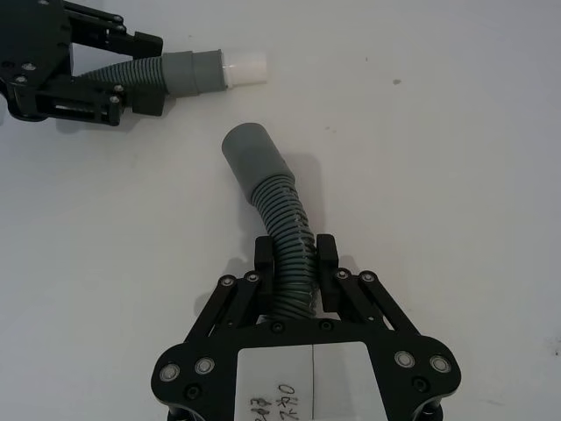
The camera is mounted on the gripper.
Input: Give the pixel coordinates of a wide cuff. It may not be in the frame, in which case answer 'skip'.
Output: column 251, row 153
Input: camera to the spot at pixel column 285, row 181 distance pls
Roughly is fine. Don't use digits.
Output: seventeen centimetres
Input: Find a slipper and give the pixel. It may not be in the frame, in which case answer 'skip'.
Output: skip
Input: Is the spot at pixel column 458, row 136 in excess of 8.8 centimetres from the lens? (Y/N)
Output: Y
